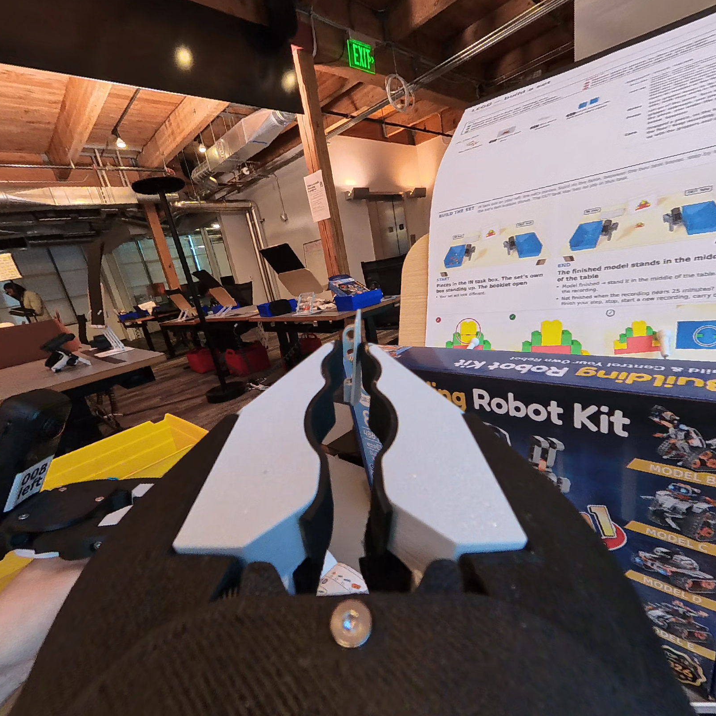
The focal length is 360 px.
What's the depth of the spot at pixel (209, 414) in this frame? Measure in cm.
Roughly 309.8 cm from the viewpoint.
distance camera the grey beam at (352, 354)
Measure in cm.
Close to 14.0 cm.
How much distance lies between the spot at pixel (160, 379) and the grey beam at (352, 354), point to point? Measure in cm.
531.7 cm
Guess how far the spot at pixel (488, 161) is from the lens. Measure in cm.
About 42.5 cm from the camera.
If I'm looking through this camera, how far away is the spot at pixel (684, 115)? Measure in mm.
About 315 mm from the camera.
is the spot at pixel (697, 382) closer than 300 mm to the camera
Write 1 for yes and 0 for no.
1
